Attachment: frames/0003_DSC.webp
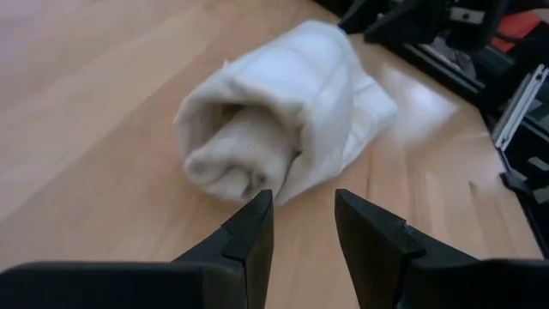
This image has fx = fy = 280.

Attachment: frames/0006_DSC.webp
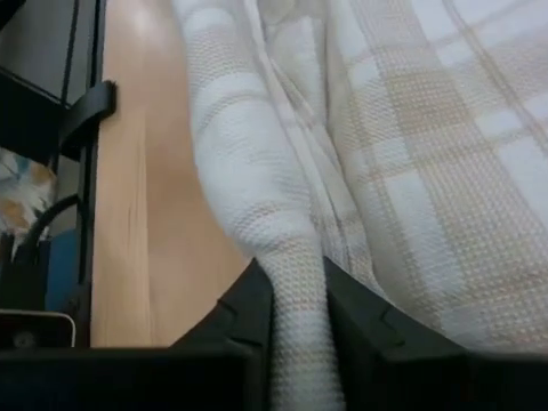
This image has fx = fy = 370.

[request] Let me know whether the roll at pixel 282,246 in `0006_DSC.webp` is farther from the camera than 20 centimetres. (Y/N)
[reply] N
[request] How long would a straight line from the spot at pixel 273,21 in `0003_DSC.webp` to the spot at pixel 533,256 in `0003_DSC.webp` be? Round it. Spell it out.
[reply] forty-three centimetres
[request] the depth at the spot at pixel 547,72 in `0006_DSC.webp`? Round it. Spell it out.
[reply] twelve centimetres
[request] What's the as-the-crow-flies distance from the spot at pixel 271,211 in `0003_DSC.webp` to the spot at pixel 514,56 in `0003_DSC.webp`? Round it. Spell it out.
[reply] sixty-two centimetres
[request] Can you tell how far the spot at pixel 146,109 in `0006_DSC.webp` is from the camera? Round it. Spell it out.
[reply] twenty centimetres
